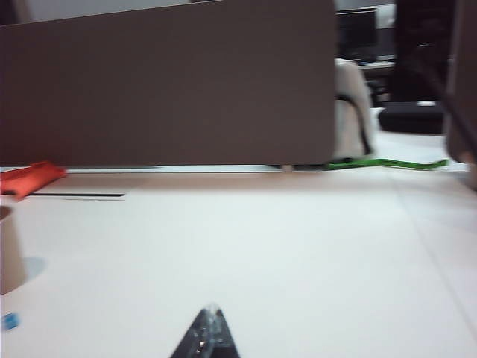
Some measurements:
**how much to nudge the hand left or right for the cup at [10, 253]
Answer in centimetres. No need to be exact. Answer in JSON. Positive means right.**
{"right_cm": -28}

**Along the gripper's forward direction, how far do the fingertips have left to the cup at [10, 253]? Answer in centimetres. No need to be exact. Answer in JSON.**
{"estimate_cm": 23}

